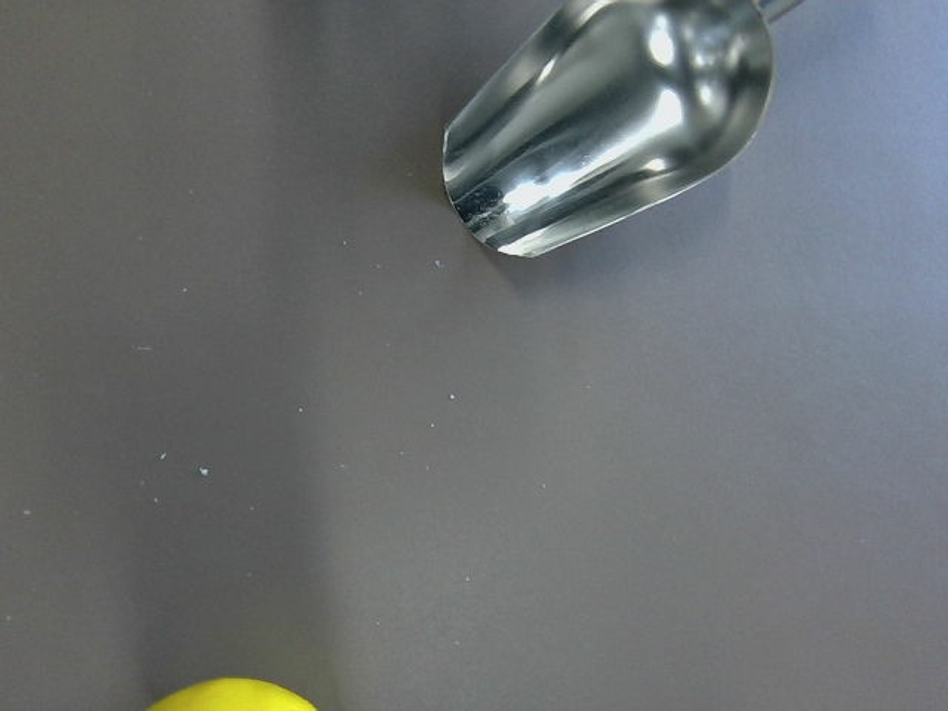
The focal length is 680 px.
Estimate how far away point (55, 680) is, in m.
0.308
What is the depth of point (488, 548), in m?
0.324
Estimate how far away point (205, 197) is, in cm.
31.0
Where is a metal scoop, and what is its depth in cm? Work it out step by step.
Position in the image: (630, 99)
Opposite edges: (445, 176), (768, 33)
Span in pixels = √((768 - 445)² + (176 - 33)²) = 353 px
Actual span ≈ 14.7 cm
Distance = focal length · actual span / span in pixels = 680 · 14.7 / 353 = 28.3 cm
